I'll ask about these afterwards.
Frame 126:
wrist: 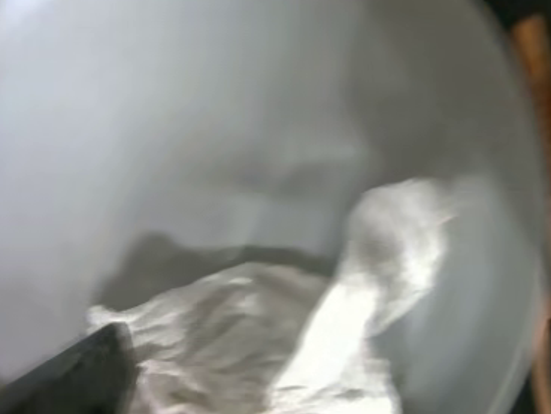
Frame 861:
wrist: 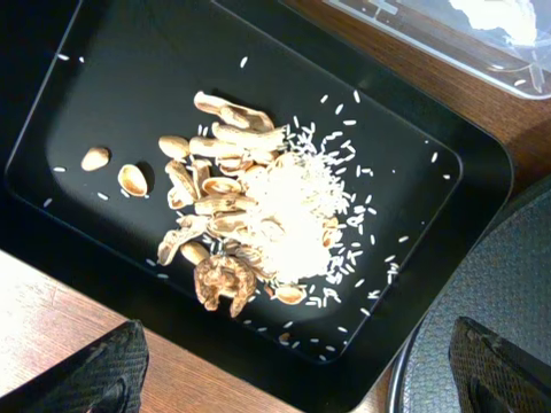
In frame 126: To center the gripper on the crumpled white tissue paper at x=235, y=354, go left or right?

left

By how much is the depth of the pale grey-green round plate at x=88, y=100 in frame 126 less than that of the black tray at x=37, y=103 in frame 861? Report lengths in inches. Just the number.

3.4

